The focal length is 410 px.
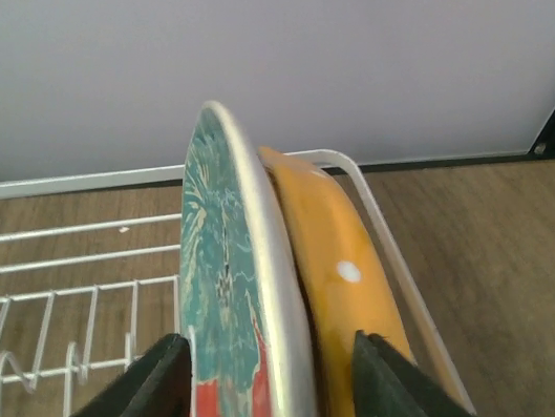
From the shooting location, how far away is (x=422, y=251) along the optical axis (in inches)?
14.41

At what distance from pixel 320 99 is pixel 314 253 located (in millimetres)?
358

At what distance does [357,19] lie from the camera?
38.2 cm

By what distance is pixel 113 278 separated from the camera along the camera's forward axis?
33.2cm

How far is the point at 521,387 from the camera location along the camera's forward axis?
0.287 m

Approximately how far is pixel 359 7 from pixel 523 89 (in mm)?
233

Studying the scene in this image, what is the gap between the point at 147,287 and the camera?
328 millimetres

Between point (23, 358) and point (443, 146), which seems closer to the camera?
point (23, 358)

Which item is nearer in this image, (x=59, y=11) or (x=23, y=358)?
(x=23, y=358)

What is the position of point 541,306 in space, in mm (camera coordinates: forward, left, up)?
(333, -213, -79)

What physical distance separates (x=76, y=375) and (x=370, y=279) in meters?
0.253

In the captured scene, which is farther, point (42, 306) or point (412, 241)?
point (412, 241)

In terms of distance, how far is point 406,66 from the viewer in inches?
16.78

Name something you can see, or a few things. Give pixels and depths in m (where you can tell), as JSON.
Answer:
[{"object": "floral plate", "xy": [230, 314]}, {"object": "orange dotted plate", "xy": [340, 272], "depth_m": 0.105}]

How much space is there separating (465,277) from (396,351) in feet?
0.988

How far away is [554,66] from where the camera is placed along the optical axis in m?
0.457

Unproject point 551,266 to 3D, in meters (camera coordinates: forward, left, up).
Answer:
(0.361, -0.239, -0.050)

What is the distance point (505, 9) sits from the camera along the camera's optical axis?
0.400 m
